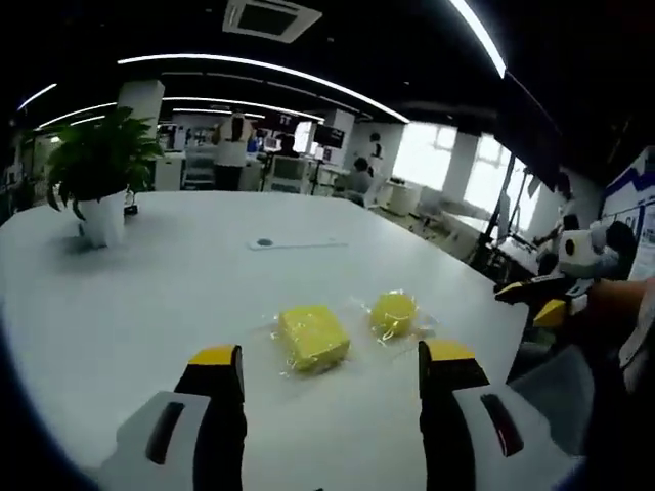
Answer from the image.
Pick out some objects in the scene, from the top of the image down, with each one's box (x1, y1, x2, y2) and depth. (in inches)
computer monitor: [260, 114, 299, 134], 122.0 in
computer monitor: [313, 125, 345, 148], 137.7 in
computer monitor: [264, 137, 280, 151], 125.1 in
office chair: [263, 155, 310, 194], 103.7 in
white desk: [320, 164, 350, 175], 149.9 in
office chair: [362, 175, 387, 209], 129.5 in
white desk: [443, 212, 497, 239], 78.4 in
yellow round object: [370, 293, 417, 339], 13.2 in
yellow square block: [278, 305, 350, 371], 10.1 in

